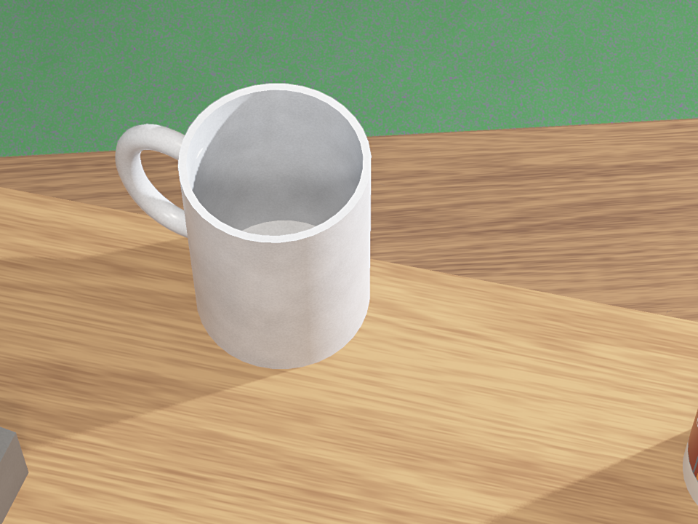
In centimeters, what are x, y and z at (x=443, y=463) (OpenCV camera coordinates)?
(3.7, 8.0, 79.0)

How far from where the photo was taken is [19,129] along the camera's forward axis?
1825 millimetres

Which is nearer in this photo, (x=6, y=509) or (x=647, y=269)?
(x=6, y=509)

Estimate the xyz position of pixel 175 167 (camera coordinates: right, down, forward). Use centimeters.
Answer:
(-7.5, -4.1, 86.5)

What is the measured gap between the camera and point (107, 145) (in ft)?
5.96

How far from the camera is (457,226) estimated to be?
84.9 cm

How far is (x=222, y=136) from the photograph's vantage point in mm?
780

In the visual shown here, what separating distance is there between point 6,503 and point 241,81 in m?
1.11

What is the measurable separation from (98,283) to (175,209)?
0.05 m

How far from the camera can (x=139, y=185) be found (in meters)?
0.81

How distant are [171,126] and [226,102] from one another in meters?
1.07

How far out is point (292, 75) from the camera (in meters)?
1.86

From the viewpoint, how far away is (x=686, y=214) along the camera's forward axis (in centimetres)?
85.1

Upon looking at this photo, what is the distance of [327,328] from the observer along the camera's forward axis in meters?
0.80

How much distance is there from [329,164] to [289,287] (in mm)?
65

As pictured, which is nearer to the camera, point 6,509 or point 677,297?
point 6,509

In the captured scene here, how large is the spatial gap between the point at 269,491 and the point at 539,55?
114.0 cm

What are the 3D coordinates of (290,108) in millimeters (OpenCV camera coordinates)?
(-23, -60, 776)

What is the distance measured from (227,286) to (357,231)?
5.5cm

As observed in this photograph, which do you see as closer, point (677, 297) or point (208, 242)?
point (208, 242)

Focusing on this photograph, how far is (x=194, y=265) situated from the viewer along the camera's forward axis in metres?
0.78
